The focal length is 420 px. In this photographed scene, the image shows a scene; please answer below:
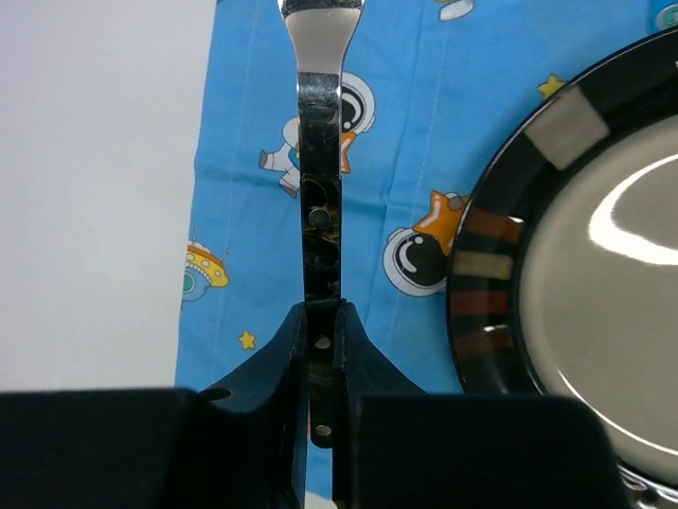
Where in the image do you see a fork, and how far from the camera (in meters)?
[319, 159], 0.117 meters

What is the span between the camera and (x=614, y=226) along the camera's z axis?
18.4 centimetres

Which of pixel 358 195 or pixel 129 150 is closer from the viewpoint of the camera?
pixel 358 195

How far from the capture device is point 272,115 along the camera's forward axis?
0.787 feet

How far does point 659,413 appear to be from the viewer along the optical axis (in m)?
0.183

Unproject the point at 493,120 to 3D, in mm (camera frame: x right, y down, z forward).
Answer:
(74, -66, 202)

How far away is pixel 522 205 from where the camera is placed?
18.7 centimetres

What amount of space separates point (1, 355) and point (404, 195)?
13.63 inches

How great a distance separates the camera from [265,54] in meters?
0.239

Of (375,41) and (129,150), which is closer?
(375,41)

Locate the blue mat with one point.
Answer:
(245, 159)

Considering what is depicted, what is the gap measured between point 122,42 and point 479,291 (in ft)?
0.891

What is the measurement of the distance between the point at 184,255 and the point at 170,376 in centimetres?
8.4

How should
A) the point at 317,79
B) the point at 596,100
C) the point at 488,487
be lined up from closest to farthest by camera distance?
the point at 488,487
the point at 317,79
the point at 596,100

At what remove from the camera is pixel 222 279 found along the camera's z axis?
25.9cm

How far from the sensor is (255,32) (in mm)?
240

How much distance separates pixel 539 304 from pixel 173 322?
21.9cm

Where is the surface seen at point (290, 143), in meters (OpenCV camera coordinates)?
(-0.029, -0.064, 0.237)

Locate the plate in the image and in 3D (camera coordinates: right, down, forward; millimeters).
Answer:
(487,276), at (68, 9, 193)

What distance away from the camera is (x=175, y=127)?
0.263 m
